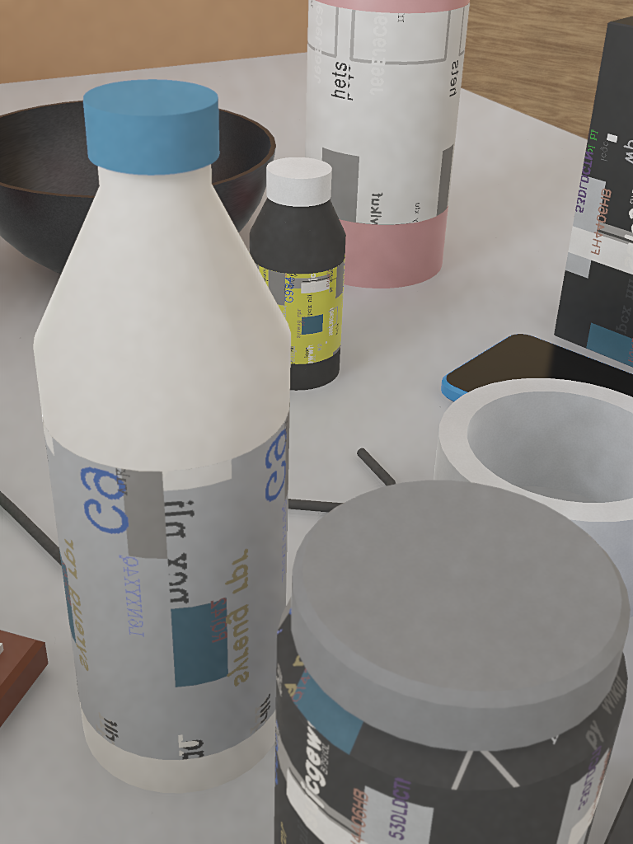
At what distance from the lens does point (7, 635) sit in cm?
34.5

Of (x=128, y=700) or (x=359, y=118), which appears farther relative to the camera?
(x=359, y=118)

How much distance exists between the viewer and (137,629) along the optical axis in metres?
0.276

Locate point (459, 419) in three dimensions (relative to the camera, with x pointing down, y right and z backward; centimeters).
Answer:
(-0.1, 5.6, -40.4)

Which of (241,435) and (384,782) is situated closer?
(384,782)

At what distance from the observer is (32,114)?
0.656 m

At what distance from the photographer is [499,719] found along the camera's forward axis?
0.180 metres

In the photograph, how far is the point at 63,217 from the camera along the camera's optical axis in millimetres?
536

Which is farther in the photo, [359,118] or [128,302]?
[359,118]

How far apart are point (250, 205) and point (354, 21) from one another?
0.114m

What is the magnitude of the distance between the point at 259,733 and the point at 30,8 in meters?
0.829

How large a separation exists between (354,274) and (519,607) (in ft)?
1.423

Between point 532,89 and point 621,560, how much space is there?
248.3cm

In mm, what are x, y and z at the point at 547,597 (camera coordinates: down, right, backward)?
(34, 45, -200)

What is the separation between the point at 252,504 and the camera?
0.873ft

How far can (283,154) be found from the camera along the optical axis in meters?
0.821

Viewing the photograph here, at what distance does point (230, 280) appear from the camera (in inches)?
9.58

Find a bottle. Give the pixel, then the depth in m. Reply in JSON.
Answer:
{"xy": [303, 264], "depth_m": 0.477}
